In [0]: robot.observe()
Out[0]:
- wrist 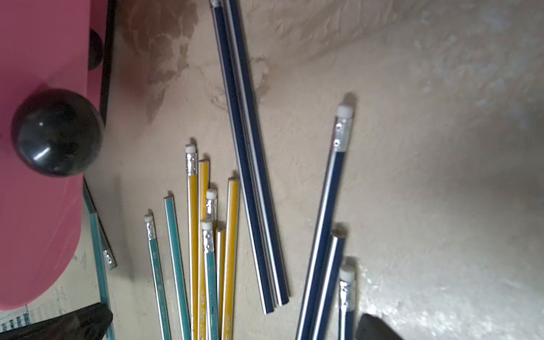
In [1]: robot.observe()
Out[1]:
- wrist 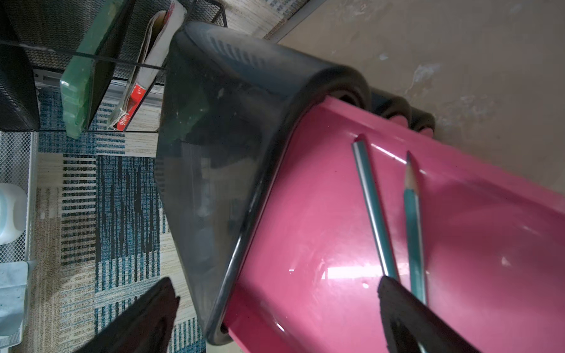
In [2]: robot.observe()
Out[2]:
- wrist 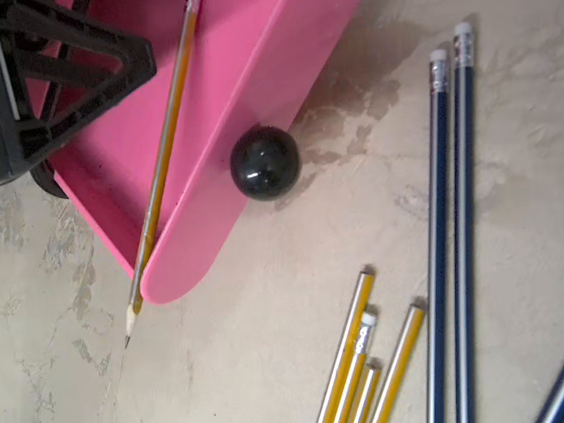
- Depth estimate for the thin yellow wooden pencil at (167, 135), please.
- 9.7in
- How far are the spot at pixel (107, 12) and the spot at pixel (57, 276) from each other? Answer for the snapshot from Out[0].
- 7.3in
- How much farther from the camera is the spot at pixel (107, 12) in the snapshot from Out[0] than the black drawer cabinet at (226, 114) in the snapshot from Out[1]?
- 4.2in
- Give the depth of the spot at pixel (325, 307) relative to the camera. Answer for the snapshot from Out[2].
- 10.8in
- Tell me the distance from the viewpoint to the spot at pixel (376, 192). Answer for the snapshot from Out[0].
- 6.0in
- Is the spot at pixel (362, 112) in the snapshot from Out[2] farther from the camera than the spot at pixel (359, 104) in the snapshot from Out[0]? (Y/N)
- Y
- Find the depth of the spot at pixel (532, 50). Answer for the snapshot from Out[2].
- 9.1in
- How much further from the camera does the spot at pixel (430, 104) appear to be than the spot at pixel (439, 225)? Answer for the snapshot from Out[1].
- 4.0in
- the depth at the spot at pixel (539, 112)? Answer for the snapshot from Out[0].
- 4.7in
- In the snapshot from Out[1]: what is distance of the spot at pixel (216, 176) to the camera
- 5.2in
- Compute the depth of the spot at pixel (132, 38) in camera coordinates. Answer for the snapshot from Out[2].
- 7.6in
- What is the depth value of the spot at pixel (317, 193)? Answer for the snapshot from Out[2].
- 11.2in
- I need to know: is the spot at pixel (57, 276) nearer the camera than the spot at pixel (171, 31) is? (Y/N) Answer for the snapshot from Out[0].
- Y
